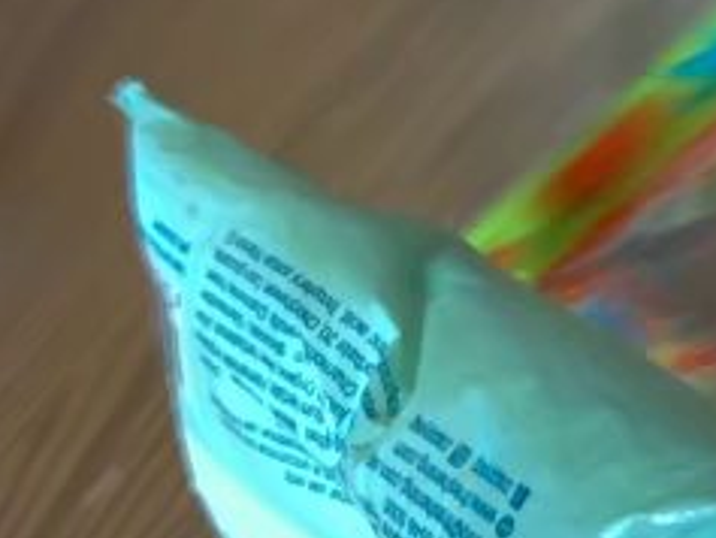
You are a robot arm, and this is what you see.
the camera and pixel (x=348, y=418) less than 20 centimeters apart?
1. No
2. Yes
2. Yes
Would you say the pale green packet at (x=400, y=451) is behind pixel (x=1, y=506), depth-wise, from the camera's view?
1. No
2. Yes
1. No
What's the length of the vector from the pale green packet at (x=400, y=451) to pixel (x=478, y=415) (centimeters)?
0.8 centimeters
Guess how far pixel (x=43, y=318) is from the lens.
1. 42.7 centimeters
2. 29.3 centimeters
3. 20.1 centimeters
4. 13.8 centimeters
1. 42.7 centimeters
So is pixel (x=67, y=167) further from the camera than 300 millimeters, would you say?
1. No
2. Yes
2. Yes
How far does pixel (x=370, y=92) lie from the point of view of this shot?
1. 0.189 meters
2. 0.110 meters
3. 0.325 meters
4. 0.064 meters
3. 0.325 meters
